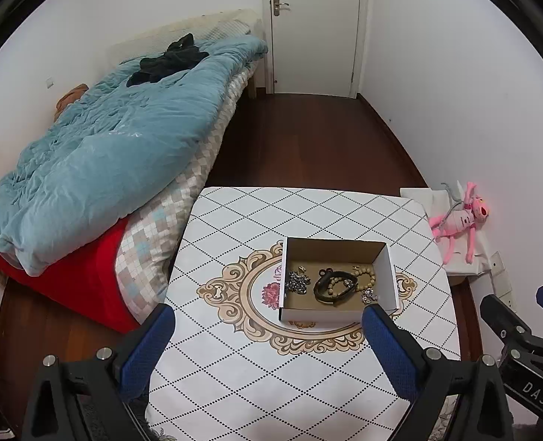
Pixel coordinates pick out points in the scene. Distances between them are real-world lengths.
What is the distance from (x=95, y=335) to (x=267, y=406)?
34.97 inches

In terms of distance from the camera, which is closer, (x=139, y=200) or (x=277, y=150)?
(x=139, y=200)

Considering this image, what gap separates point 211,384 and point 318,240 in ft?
0.93

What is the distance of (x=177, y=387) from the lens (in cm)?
26.0

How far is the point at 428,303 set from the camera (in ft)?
1.10

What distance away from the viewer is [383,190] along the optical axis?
116.0cm

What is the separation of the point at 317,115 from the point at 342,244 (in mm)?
1661

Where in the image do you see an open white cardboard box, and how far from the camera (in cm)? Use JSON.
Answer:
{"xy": [388, 274], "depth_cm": 32.4}

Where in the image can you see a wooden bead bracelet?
(365,278)

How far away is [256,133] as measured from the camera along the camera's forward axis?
59.47 inches

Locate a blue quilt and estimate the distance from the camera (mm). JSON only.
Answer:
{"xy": [109, 149], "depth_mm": 385}

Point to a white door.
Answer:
(315, 37)

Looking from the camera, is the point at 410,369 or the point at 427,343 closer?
the point at 410,369

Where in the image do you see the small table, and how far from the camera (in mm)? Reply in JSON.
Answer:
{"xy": [250, 387], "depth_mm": 268}

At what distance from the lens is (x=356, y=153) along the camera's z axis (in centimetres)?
136.9

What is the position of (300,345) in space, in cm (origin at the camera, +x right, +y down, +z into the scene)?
(4.6, 19.0, 31.0)

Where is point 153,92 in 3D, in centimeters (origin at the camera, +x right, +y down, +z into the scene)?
(-57.4, -65.2, 89.3)

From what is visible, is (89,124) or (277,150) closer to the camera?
(89,124)

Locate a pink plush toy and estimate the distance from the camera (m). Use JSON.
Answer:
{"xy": [462, 218], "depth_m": 0.664}

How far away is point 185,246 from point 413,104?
4.827 feet

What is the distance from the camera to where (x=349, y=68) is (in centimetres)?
175.7

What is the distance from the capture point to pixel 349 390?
0.26 meters

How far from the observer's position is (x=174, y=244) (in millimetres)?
467
